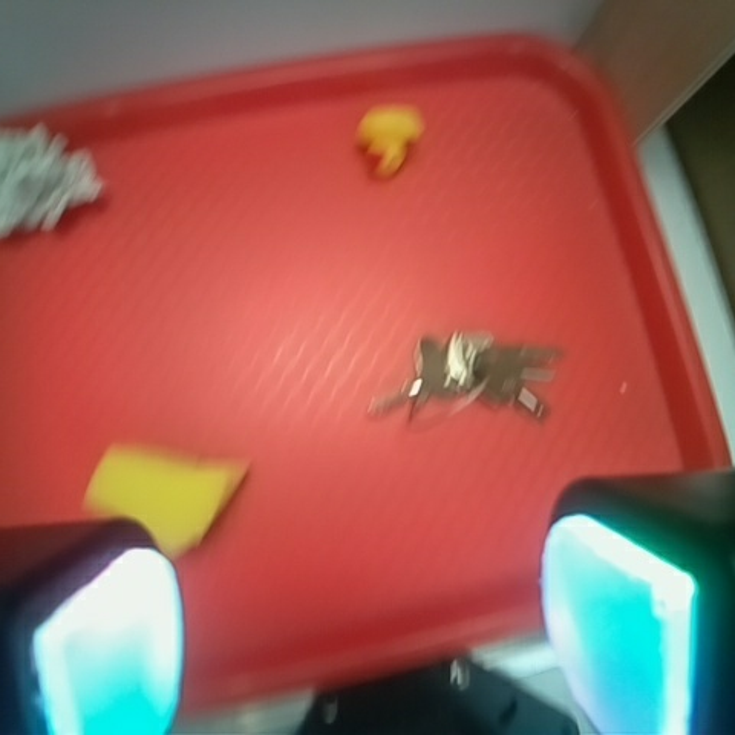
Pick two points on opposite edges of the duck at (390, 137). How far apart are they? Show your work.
Physical span ≈ 3.0 cm
Edge pixels: (361, 118), (408, 150)
Span in pixels = √((408 - 361)² + (150 - 118)²) = 57 px
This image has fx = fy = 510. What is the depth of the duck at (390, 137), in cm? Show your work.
Depth = focal length · physical span / span in pixels = 510 · 3.0 / 57 = 26.8 cm
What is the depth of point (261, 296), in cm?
25.0
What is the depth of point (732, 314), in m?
0.28
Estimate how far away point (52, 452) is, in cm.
23.2
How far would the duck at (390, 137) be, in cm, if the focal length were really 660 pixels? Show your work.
Depth = focal length · physical span / span in pixels = 660 · 3.0 / 57 = 34.7 cm
